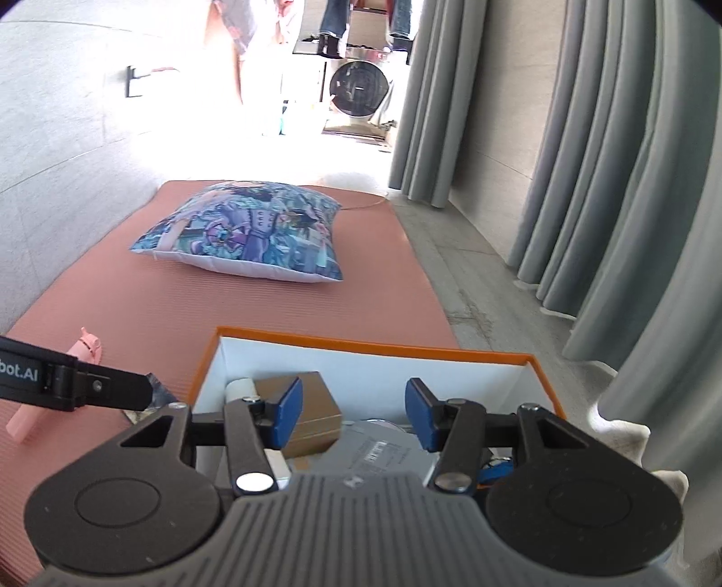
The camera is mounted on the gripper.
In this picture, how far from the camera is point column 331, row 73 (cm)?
Around 245.1 cm.
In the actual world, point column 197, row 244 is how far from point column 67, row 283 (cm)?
Close to 30.3 cm.
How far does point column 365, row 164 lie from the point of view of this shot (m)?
1.572 m or so.
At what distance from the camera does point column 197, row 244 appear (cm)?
The camera is 47.9 cm from point column 197, row 244.
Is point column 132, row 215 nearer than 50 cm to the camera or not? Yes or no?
no
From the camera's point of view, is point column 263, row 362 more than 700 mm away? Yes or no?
no
